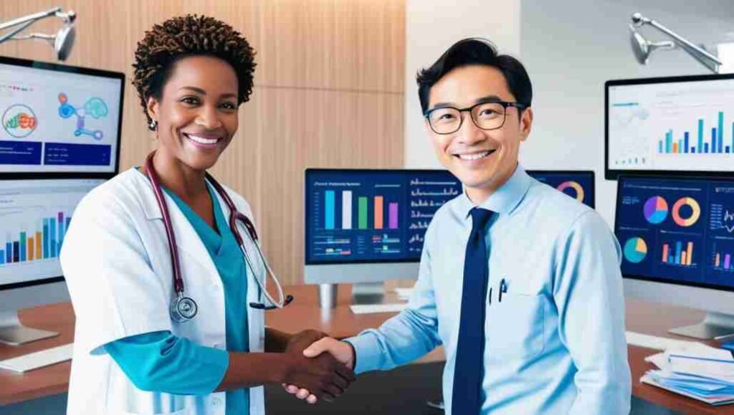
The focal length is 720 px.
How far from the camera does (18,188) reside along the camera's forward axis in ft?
6.62

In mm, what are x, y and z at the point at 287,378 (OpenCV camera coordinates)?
(-174, 376, 1586)

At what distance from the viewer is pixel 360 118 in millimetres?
4457

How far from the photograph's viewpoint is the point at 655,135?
2.46 metres

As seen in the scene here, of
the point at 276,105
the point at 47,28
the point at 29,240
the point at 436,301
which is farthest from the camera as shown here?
the point at 276,105

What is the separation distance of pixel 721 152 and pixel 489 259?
4.05ft

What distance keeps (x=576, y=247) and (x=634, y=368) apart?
2.55 feet

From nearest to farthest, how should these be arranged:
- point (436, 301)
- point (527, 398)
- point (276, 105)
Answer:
point (527, 398) → point (436, 301) → point (276, 105)

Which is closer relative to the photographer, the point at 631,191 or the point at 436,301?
the point at 436,301

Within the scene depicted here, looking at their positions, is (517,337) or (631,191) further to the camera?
(631,191)

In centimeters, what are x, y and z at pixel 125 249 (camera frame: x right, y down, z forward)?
(-45, 8, 135)

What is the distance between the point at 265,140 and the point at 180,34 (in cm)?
270

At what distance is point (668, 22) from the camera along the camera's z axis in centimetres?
450

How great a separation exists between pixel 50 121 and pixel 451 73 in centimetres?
124

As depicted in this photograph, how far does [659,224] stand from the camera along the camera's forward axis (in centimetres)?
230

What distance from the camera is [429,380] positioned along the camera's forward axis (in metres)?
3.43

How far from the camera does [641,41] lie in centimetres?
278

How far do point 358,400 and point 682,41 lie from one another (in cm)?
203

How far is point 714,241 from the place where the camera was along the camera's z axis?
218 cm

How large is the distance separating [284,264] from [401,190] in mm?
1729

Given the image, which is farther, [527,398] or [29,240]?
[29,240]

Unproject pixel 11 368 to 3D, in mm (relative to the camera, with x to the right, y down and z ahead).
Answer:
(-898, 405, 1817)

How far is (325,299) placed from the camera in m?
2.63
